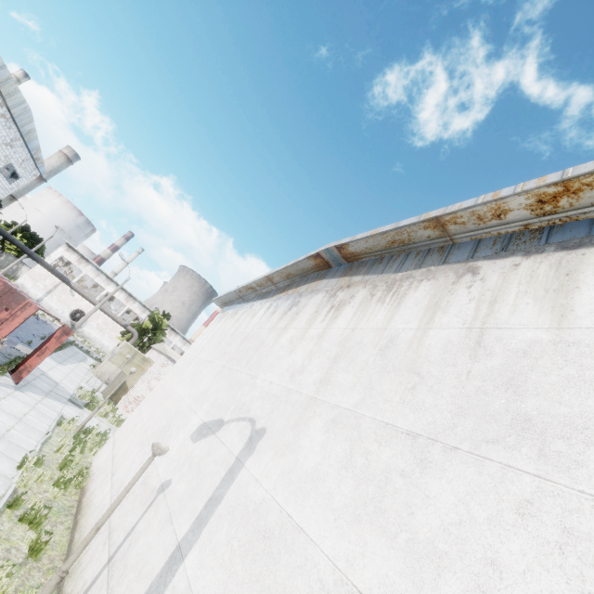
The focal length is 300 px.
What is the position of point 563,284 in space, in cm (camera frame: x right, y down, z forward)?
(275, -13, 306)

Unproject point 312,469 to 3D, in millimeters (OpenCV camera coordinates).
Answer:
(187, 2099, 3621)

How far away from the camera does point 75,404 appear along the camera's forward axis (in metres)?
16.5

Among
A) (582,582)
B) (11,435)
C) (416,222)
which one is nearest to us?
(582,582)

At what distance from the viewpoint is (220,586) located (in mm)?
3344

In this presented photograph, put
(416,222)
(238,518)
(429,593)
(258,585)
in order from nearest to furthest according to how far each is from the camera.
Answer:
(429,593) → (258,585) → (238,518) → (416,222)

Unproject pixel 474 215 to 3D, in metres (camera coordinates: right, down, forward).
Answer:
(2.58, -1.18, 4.30)

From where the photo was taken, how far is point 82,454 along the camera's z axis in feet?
35.4

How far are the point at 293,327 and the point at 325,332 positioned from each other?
1382mm

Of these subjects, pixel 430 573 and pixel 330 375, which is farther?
pixel 330 375

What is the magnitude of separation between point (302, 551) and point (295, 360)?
313 centimetres

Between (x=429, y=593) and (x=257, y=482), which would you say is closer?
(x=429, y=593)

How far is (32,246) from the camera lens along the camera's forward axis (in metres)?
62.5

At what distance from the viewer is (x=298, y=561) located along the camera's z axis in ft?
9.59

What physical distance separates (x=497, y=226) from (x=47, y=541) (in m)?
10.5

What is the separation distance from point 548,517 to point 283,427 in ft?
10.7

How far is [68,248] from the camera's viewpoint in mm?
46719

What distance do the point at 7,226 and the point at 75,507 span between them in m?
71.0

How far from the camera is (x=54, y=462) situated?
9898 mm

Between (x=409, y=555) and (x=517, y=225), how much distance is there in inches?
159

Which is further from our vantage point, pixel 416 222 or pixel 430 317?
pixel 416 222

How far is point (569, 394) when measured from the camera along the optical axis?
2363 mm

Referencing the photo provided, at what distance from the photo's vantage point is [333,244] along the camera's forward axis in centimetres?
735
